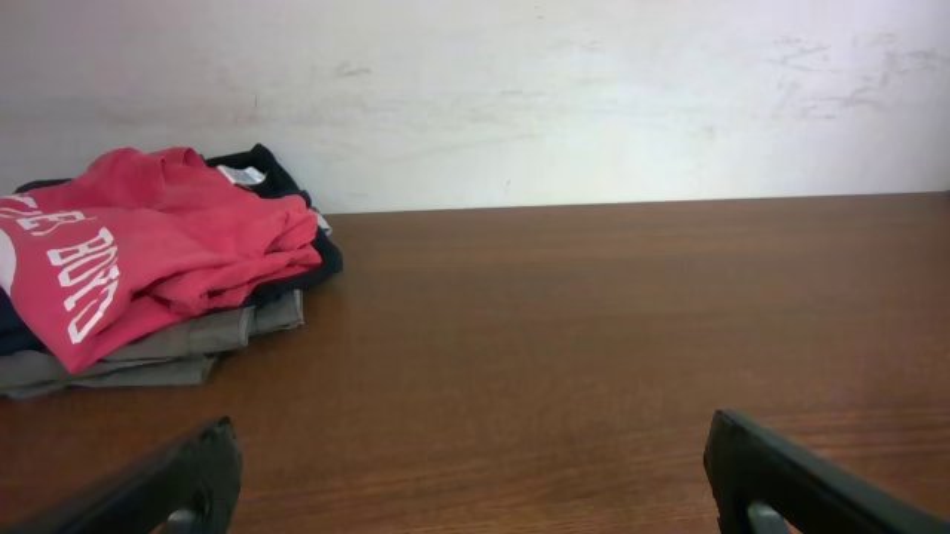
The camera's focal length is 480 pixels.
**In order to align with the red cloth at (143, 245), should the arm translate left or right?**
left

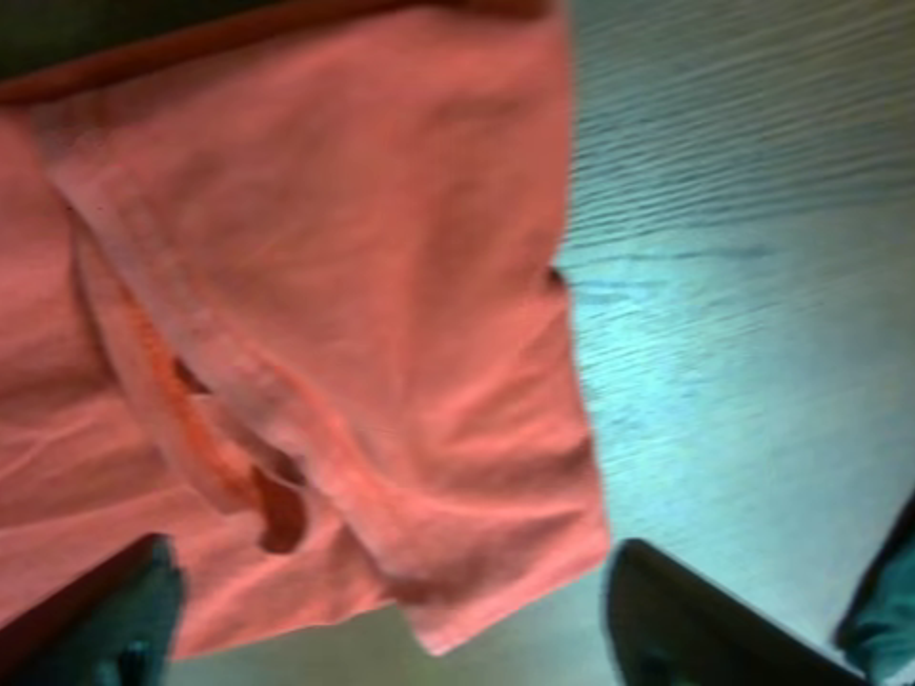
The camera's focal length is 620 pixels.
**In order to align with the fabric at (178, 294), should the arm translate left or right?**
left

